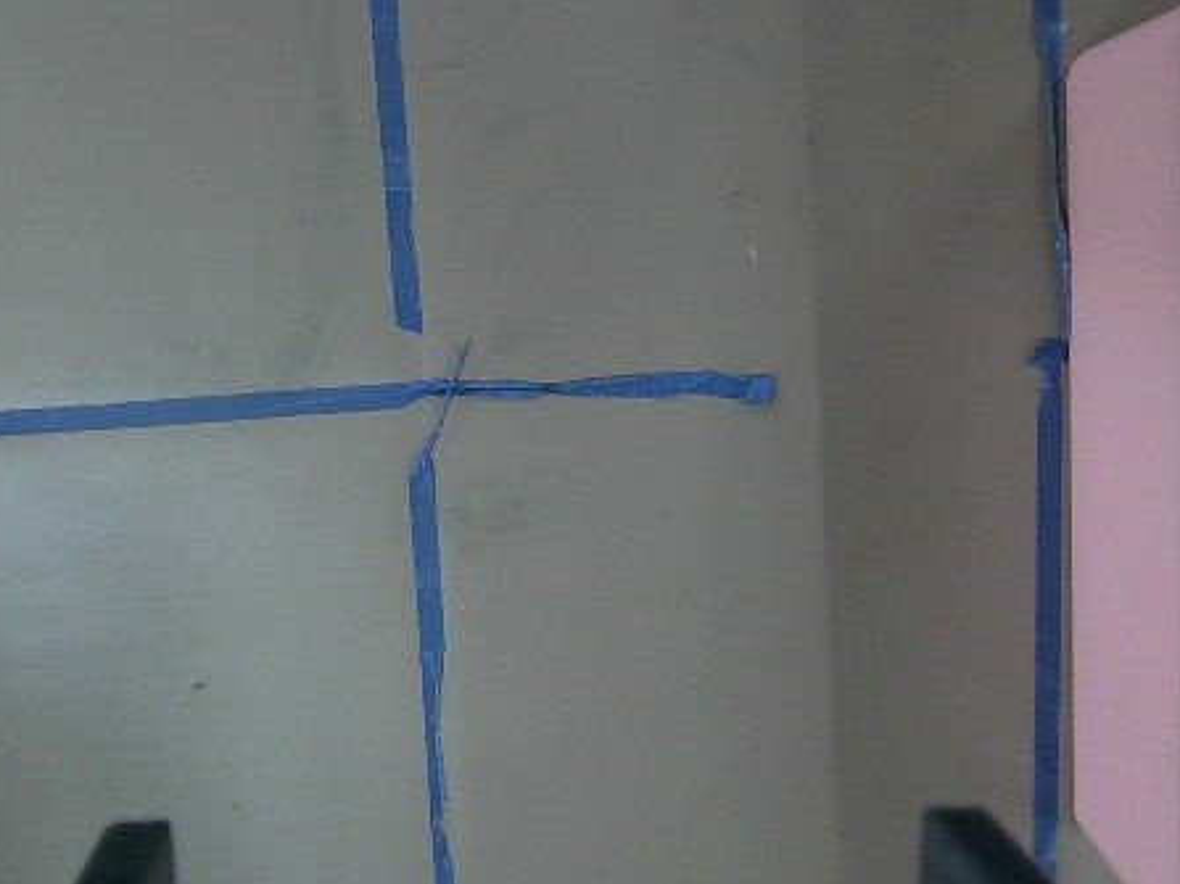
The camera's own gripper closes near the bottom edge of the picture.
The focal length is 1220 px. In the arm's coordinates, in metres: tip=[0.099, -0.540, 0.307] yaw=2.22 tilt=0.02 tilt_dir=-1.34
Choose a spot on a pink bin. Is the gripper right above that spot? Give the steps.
Pink bin: at (1178, 101)
Spot straight below the gripper: (501, 483)
Gap right in the image ≈ 0.203 m
Gap up in the image ≈ 0.125 m
Image right, in the arm's axes = (cos(yaw), sin(yaw)) = (cos(2.22), sin(2.22)) = (-0.605, 0.797)
Image up, in the arm's axes = (-sin(yaw), cos(yaw)) = (-0.797, -0.605)
Move = gap right × image right + gap up × image up = 0.203 × (-0.605, 0.797) + 0.125 × (-0.797, -0.605) = (-0.222, 0.086) m
Goal = tip + move = (0.099, -0.540) + (-0.222, 0.086) = (-0.123, -0.454) m
Length of the move = √((-0.222)² + 0.086²) = 0.238 m
Lined up (within 0.02 m)? 0.238 ≥ 0.02, so no
